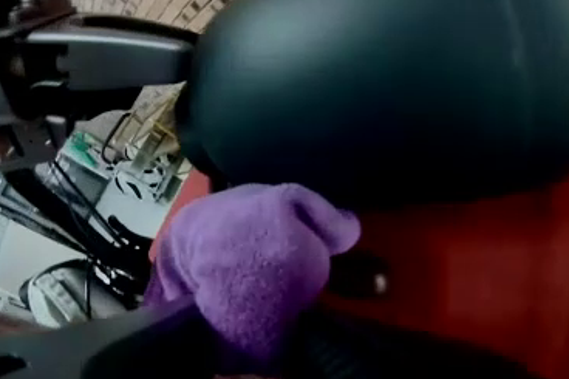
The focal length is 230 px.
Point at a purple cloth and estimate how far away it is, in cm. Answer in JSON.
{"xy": [249, 249], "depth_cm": 8.3}
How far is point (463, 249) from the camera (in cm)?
9.6
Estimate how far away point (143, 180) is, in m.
2.15
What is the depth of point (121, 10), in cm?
95.7
